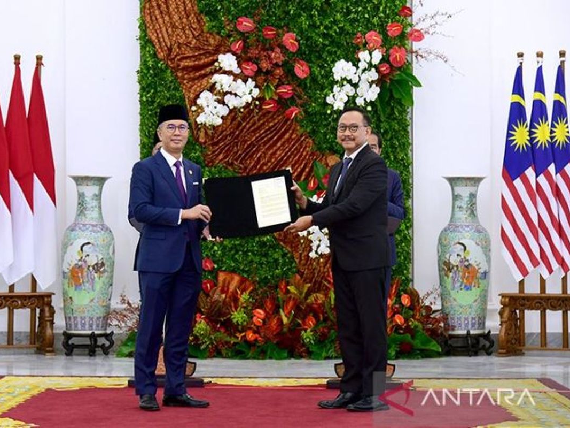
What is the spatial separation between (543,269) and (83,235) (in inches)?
153

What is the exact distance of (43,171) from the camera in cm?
1022

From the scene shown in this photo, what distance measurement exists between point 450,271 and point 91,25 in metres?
3.84

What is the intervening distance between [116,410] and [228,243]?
12.8 ft

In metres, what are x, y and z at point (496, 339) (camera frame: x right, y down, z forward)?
(1.83, 1.09, 10.39)

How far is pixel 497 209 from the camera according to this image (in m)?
10.7

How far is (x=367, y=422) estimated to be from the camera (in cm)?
612

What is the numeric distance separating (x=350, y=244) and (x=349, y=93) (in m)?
3.31

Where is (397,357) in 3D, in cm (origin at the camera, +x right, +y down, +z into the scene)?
(93, 118, 988)

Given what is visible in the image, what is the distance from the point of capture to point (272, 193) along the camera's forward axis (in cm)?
667

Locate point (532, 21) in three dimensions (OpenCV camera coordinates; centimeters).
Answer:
(222, -172, 1071)

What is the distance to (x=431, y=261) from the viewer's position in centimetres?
1067

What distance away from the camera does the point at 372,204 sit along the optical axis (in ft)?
21.4

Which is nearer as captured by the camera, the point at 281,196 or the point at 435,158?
the point at 281,196

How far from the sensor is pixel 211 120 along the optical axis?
983 cm

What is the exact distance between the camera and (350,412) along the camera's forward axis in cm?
650

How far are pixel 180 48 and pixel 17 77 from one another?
1.42 meters

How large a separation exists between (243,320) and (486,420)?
392 cm

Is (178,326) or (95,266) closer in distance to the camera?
(178,326)

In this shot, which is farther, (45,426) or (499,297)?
(499,297)

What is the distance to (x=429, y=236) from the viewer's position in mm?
10682
